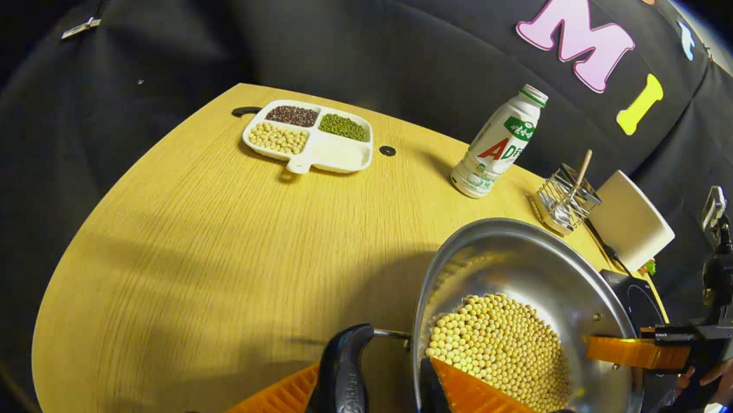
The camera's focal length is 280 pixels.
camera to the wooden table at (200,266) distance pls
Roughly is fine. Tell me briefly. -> Somewhere near 17 centimetres.
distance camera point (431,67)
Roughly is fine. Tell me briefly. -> Maybe 51 centimetres.
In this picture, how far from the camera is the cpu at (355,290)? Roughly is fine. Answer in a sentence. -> I can't find the cpu in this picture.
